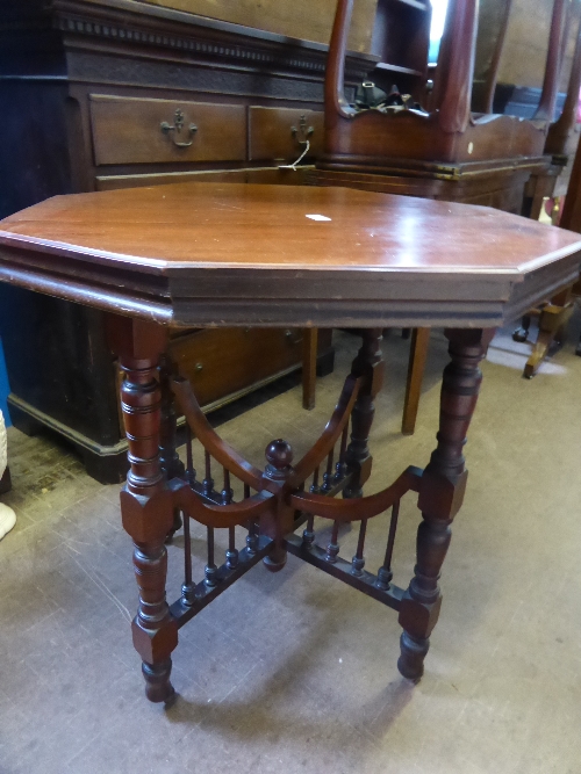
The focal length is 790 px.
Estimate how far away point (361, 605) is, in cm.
174.6
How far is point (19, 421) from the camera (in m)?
2.368
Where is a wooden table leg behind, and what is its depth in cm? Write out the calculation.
Pixel: (145, 497)
Edges: (131, 319), (159, 699)
Span in pixels = sqrt((159 - 131)^2 + (699 - 319)^2) = 381 px
Physical span: about 62.2 cm
Depth = focal length * physical span / span in pixels = 790 * 62.2 / 381 = 129.0 cm
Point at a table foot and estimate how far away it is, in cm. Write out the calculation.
Pixel: (440, 497)
Edges: (409, 678), (472, 333)
Span in pixels = sqrt((472 - 409)^2 + (678 - 333)^2) = 351 px
Physical span: about 62.0 cm
Depth = focal length * physical span / span in pixels = 790 * 62.0 / 351 = 139.5 cm
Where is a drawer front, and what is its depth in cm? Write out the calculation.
Pixel: (165, 130)
Edges: (91, 127), (245, 134)
Span in pixels = sqrt((245 - 91)^2 + (134 - 127)^2) = 154 px
Physical span: about 37.3 cm
Depth = focal length * physical span / span in pixels = 790 * 37.3 / 154 = 191.3 cm
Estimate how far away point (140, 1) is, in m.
1.710
